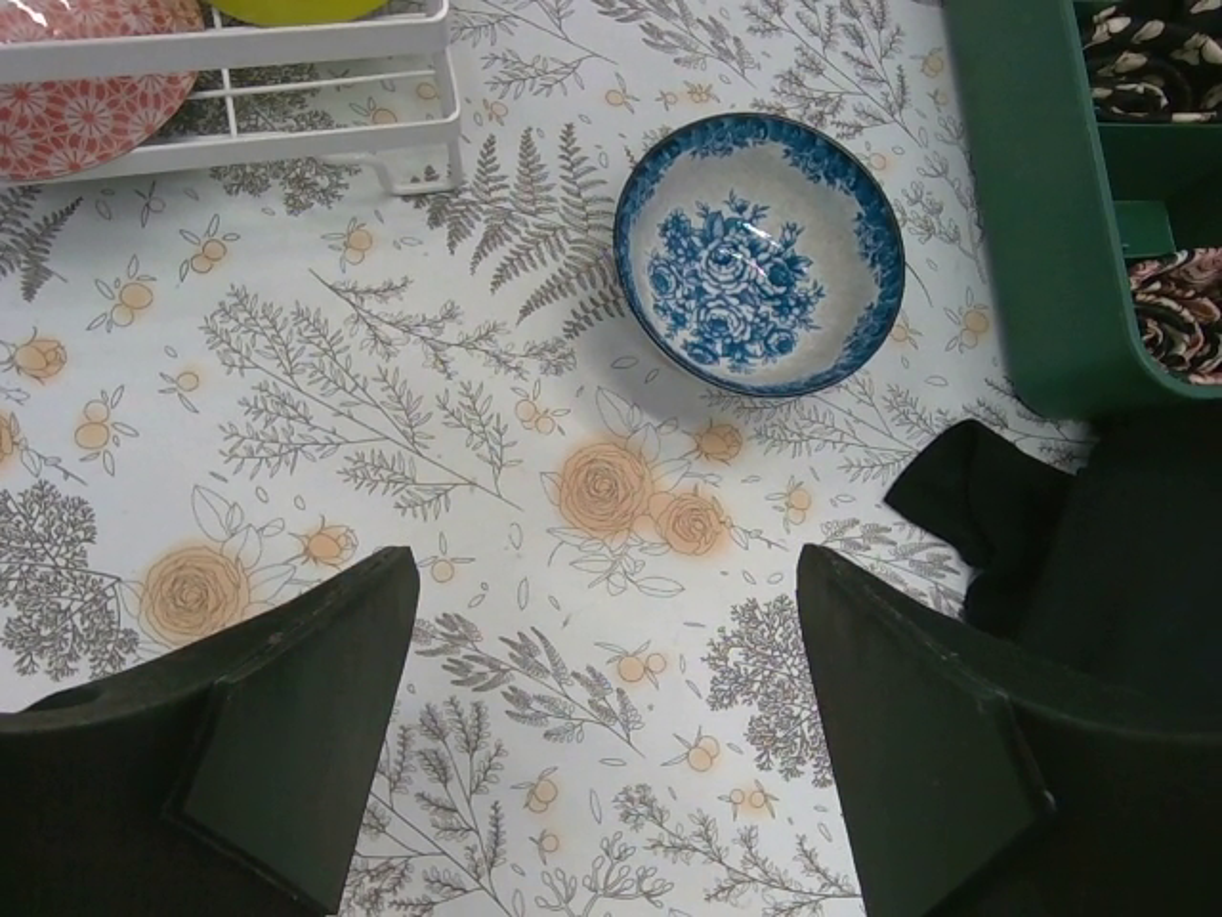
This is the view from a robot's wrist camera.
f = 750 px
Moving the red-patterned bowl at x=65, y=125 toward the rack at x=379, y=52: is that a move to the left or to the right in this view? -> Right.
Is the blue-white bowl at x=757, y=237 narrower than a width of 210 millimeters? -> Yes.
For the blue-white bowl at x=757, y=237, the stationary target, which direction must the rack at x=379, y=52 be moved horizontally in the image? -> Right.
Picture-wise, does getting the blue-white bowl at x=757, y=237 to the rack at x=379, y=52 require moving it down or up? -> Up.
